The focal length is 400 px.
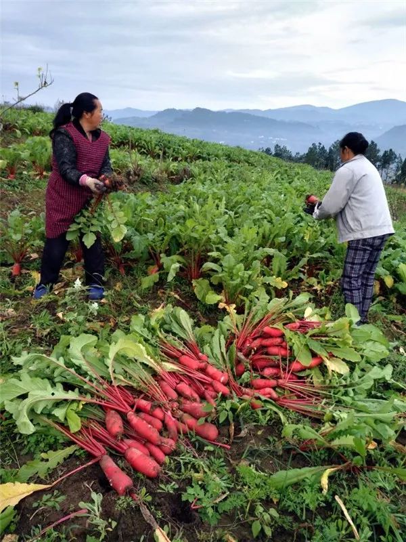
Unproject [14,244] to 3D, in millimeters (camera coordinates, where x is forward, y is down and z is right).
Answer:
(4613, -304, -2198)

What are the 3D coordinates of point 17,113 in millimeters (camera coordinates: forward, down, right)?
(12305, -4895, -5758)

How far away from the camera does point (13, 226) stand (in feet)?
15.2

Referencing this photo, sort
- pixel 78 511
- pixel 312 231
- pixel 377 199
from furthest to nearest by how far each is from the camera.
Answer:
1. pixel 312 231
2. pixel 377 199
3. pixel 78 511

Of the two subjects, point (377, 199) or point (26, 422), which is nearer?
point (26, 422)

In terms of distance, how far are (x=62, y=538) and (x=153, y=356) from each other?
1.23m

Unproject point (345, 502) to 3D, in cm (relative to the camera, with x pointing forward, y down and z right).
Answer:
(224, 131, 81)

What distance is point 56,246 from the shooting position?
3.98 metres

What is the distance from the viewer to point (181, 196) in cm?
616

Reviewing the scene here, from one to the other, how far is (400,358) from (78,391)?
2951mm

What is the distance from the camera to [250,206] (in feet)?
19.8

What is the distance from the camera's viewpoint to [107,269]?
461 cm

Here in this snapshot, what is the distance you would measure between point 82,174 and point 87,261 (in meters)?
1.02

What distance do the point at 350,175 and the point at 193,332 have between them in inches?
85.5

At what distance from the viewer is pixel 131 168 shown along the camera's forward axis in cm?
819

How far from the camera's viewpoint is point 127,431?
2.51 m

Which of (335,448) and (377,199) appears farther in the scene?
(377,199)

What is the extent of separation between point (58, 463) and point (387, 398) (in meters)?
2.49

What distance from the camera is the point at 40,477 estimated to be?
222 cm

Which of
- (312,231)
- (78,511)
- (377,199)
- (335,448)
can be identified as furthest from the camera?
(312,231)

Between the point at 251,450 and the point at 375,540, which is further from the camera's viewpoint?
the point at 251,450

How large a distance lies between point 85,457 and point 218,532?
893 mm

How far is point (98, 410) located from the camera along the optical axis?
2.57 m
